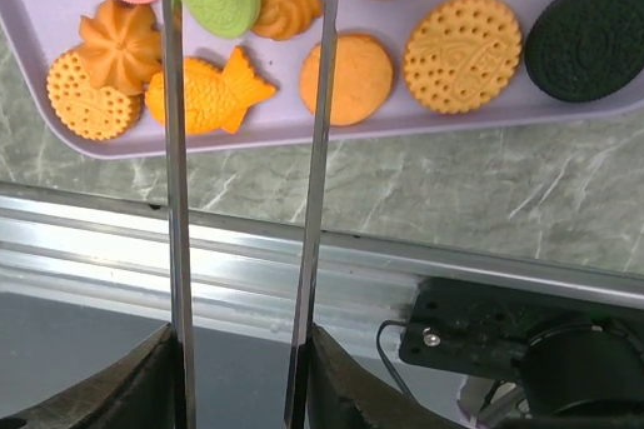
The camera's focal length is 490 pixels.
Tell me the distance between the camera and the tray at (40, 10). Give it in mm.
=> 243 millimetres
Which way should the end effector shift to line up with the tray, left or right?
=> left
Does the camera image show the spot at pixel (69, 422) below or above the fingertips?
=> below
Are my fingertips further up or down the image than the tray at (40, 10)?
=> down
